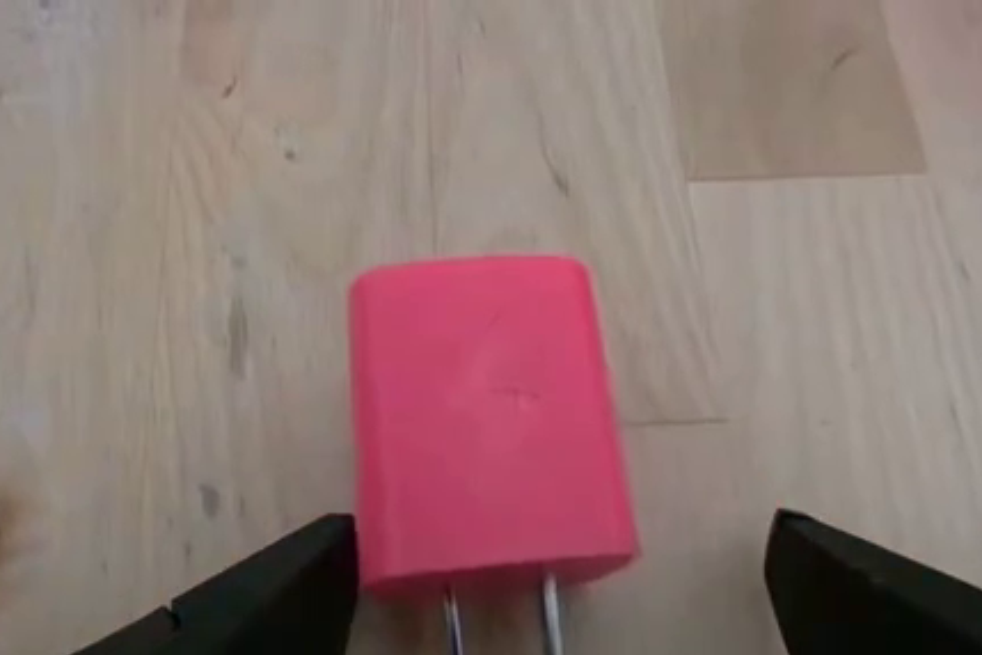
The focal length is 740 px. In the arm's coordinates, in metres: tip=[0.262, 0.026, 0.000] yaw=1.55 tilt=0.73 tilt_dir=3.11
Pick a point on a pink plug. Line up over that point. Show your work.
Pink plug: at (488, 424)
Where the gripper would land: (557, 541)
Offset right in the picture ~ -0.010 m
Offset up in the picture ~ 0.008 m
Picture right, in the arm's axes = (cos(yaw), sin(yaw)) = (cos(1.55), sin(1.55)) = (0.021, 1.000)
Picture up, in the arm's axes = (-sin(yaw), cos(yaw)) = (-1.000, 0.021)
Move = offset right * picture right + offset up * picture up = -0.010 * (0.021, 1.000) + 0.008 * (-1.000, 0.021) = (-0.008, -0.010) m
Goal = tip + move = (0.262, 0.026) + (-0.008, -0.010) = (0.254, 0.016) m
Length of the move = sqrt((-0.008)**2 + (-0.010)**2) = 0.013 m
Already lined up (within 0.02 m)? 0.013 < 0.02, so yes
